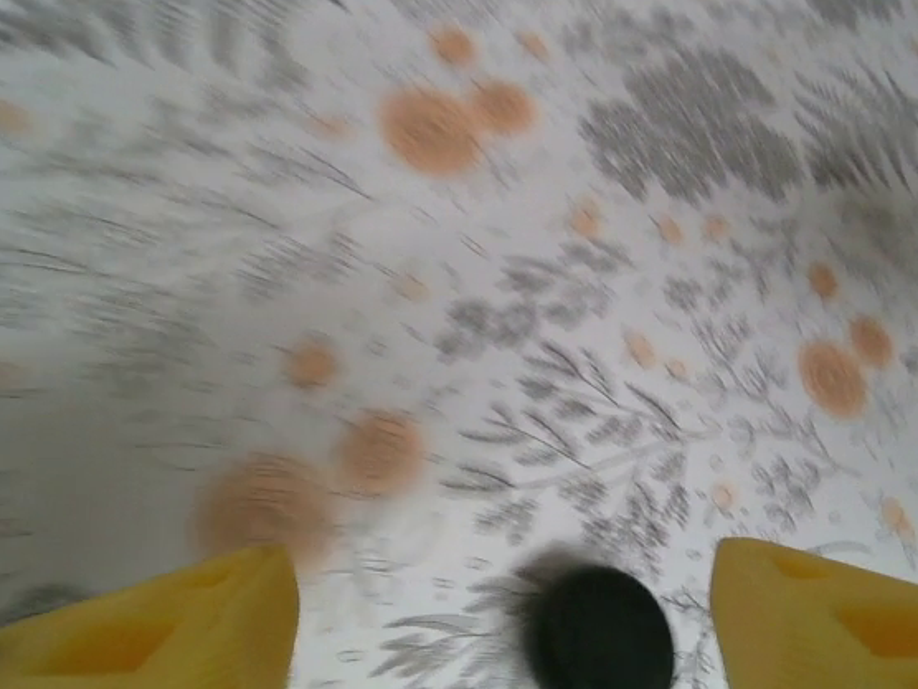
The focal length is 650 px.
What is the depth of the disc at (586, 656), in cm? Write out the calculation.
Actual size ≈ 4.6 cm
Edge pixels: (540, 687), (661, 609)
Apparent size = √((661 - 540)² + (687 - 609)²) = 144 px
Depth = focal length · actual size / apparent size = 650 · 4.6 / 144 = 20.8 cm
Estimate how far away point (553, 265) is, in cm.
27.4
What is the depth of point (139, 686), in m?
0.06
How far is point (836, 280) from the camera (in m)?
0.34
